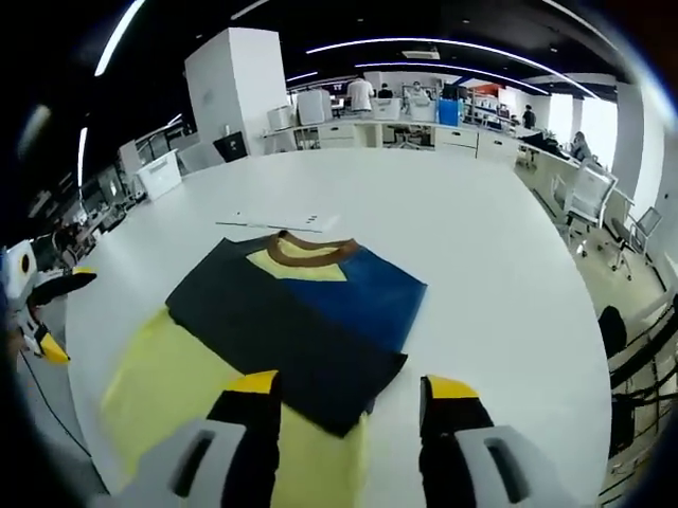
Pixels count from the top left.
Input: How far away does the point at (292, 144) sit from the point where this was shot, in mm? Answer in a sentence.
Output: The distance from the camera to the point at (292, 144) is 2595 mm.
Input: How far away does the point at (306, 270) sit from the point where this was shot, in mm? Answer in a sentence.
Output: The distance from the camera to the point at (306, 270) is 277 mm.
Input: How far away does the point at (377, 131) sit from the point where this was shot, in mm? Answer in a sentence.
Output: The distance from the camera to the point at (377, 131) is 2465 mm.
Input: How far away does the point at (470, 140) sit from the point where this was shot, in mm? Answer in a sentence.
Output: The distance from the camera to the point at (470, 140) is 1514 mm.
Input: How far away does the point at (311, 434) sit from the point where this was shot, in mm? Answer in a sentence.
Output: The distance from the camera to the point at (311, 434) is 141 mm.
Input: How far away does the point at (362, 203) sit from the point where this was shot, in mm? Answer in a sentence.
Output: The distance from the camera to the point at (362, 203) is 411 mm.
